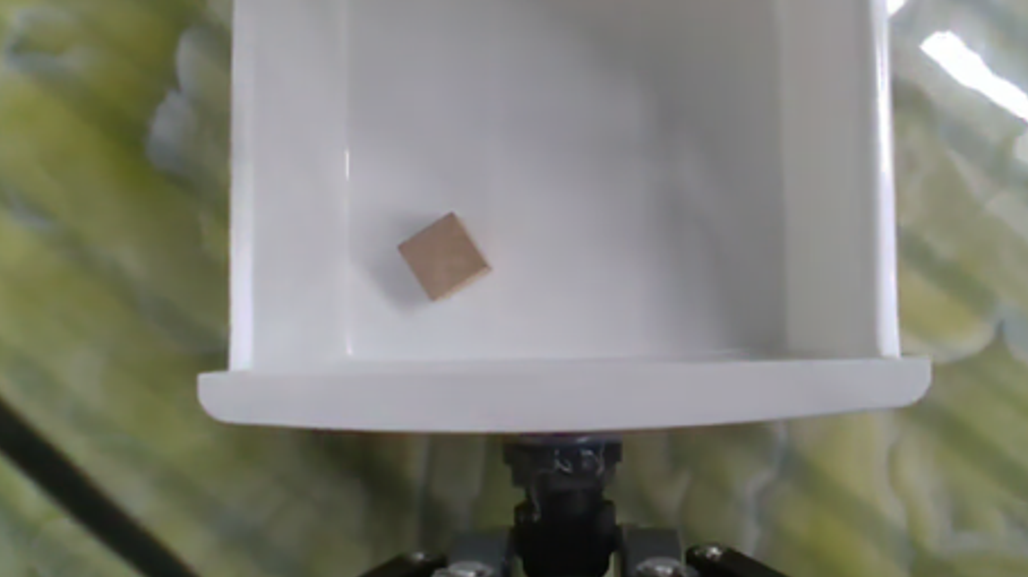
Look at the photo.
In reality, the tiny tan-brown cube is 1.9 cm wide.
